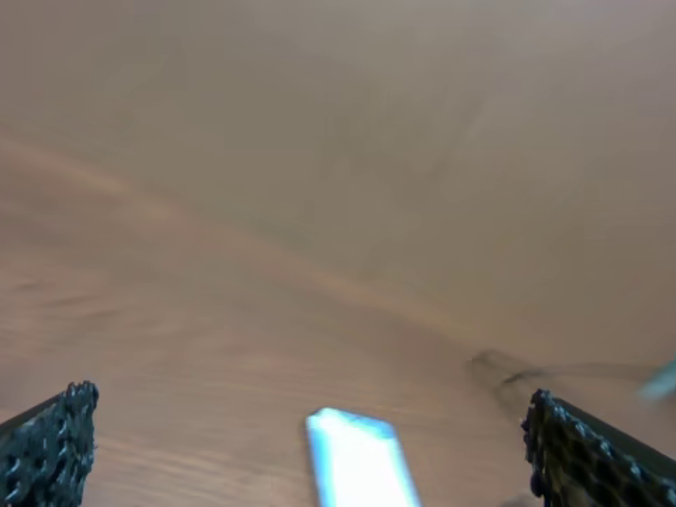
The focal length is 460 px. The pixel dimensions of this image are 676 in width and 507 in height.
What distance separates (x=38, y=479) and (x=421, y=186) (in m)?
0.617

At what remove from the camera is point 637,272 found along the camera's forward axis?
81.9 cm

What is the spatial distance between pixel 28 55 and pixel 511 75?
1.889 feet

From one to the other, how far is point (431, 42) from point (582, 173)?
0.317 meters

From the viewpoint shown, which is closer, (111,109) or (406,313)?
(111,109)

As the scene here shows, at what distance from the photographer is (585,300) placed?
828 millimetres

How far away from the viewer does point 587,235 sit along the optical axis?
29.82 inches

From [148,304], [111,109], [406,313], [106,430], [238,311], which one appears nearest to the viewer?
[106,430]

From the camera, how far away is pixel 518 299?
795mm

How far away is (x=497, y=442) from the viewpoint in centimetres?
50.3

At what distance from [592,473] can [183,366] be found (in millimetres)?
329

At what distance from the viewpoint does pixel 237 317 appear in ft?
1.480

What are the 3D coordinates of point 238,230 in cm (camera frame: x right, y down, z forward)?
(-13.6, -3.2, 62.0)

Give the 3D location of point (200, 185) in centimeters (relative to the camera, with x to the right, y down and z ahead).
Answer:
(-18.0, -8.9, 58.9)

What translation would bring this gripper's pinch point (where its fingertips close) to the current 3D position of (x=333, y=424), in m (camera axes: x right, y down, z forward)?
(0.001, 0.112, 0.295)

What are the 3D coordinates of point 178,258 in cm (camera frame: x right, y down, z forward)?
(-17.2, 0.5, 48.3)

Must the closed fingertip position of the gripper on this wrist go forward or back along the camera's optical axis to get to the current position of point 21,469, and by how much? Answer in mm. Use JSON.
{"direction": "back", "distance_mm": 23}

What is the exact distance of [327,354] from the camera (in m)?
0.480

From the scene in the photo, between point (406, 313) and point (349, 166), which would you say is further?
point (406, 313)

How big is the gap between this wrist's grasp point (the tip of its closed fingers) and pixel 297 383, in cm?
33.1

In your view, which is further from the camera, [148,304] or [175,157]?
[175,157]

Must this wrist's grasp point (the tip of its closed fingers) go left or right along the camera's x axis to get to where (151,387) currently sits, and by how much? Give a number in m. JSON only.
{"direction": "left", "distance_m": 0.129}

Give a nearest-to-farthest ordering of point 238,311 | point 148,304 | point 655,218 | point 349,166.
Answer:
point 148,304
point 238,311
point 349,166
point 655,218

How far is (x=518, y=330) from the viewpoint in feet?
2.727

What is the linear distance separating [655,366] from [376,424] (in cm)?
81.8

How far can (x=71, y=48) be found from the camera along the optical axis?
0.484m

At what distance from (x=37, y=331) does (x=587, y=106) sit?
700 millimetres
